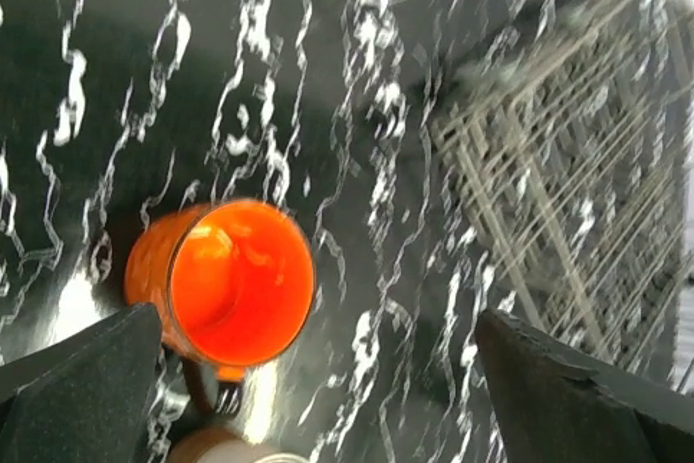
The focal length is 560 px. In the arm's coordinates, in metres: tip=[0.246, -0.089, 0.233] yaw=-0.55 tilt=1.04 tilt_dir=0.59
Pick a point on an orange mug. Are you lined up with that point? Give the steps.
Orange mug: at (226, 271)
Where the gripper would land if lowered vertically: (98, 283)
Gap right in the image ≈ 0.071 m
Gap up in the image ≈ 0.008 m
Image right, in the arm's axes = (cos(yaw), sin(yaw)) = (cos(-0.55), sin(-0.55)) = (0.853, -0.523)
Image up, in the arm's axes = (-sin(yaw), cos(yaw)) = (0.523, 0.853)
Move = gap right · image right + gap up · image up = 0.071 · (0.853, -0.523) + 0.008 · (0.523, 0.853) = (0.065, -0.030) m
Target = tip + move = (0.246, -0.089) + (0.065, -0.030) = (0.311, -0.119) m
Distance to move = √(0.065² + (-0.030)²) = 0.072 m
Lined up (within 0.02 m)? 0.072 ≥ 0.02, so no
